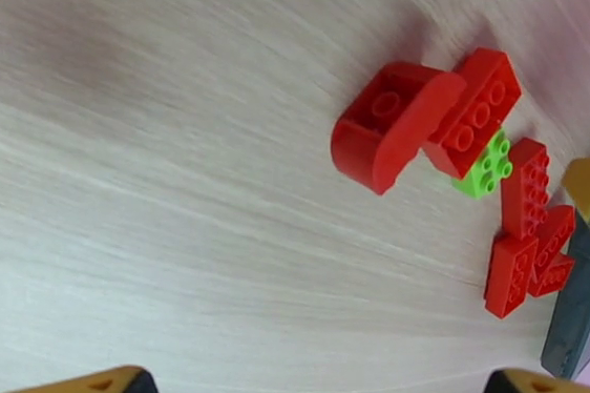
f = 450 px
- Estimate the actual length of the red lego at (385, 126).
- 5.8 centimetres.
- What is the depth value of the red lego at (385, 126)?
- 18.0 centimetres.
